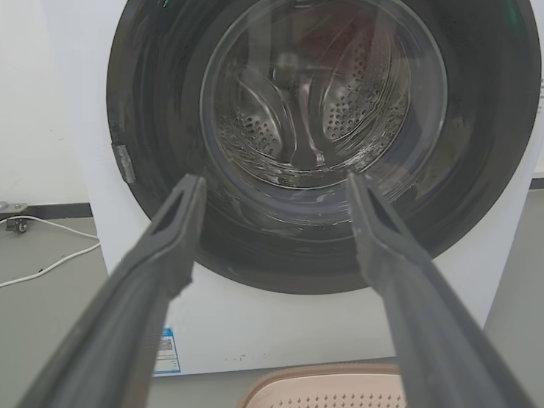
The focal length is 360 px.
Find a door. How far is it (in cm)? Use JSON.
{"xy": [477, 92], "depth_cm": 42.2}
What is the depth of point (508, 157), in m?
0.444
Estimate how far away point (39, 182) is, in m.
1.068
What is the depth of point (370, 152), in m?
0.525
